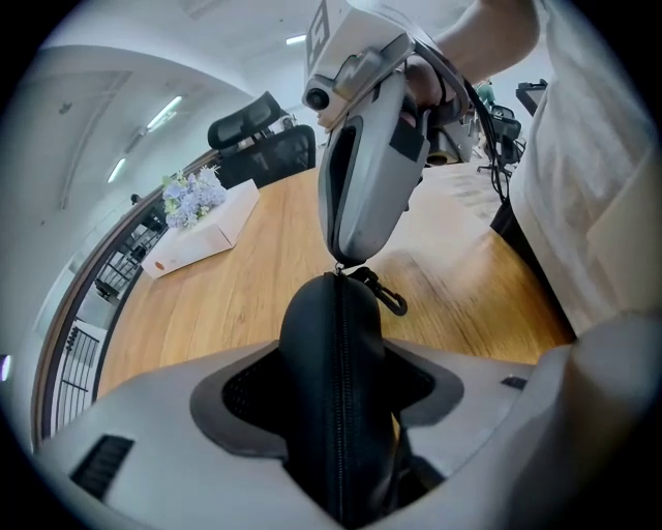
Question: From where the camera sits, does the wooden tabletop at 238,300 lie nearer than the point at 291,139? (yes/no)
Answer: Yes.

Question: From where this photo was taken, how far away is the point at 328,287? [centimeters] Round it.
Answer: Roughly 11 cm.

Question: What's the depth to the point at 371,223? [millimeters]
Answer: Roughly 72 mm.

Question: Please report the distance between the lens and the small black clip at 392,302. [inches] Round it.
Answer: Roughly 5 in.

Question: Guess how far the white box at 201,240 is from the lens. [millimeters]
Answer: Roughly 250 mm.

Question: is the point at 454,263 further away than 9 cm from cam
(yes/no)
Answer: Yes.

